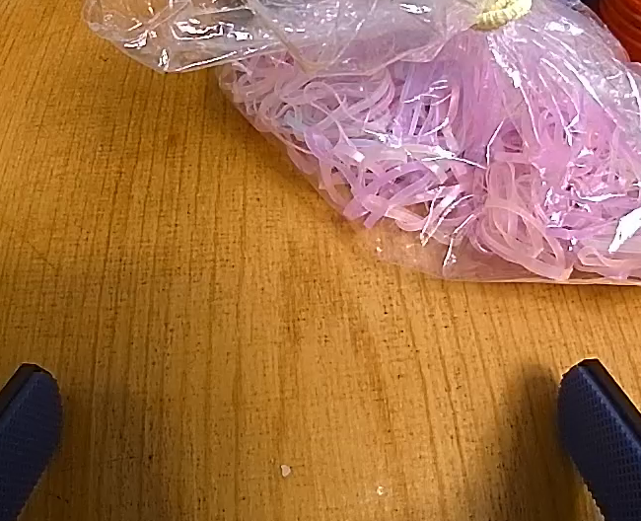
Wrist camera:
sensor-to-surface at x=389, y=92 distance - 11.9 cm
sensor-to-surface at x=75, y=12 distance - 17.7 cm
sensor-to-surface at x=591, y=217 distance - 10.6 cm
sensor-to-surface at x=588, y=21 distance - 12.1 cm
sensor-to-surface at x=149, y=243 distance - 13.2 cm
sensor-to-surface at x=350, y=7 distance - 9.8 cm
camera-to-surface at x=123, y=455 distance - 10.8 cm
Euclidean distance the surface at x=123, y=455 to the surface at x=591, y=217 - 9.8 cm
